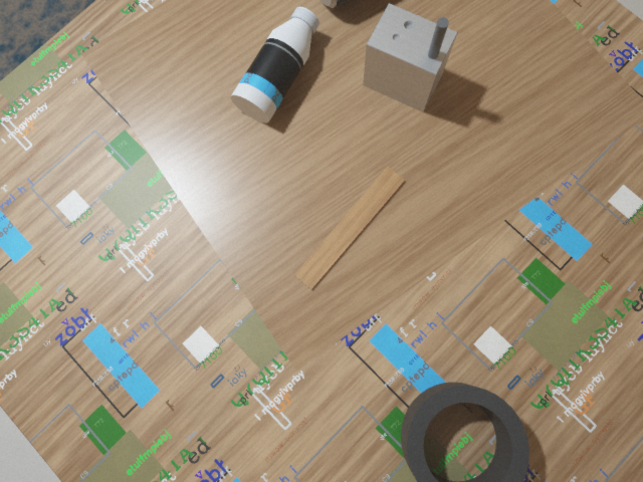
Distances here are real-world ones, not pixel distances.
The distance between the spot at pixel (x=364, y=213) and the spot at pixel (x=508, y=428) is 24.2 centimeters.
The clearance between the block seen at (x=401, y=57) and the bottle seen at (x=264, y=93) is 6.3 centimeters.
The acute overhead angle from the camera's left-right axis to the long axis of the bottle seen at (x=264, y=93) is 61 degrees.
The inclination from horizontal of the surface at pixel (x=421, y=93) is 90 degrees.
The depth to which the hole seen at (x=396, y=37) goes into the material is 0.3 centimeters.
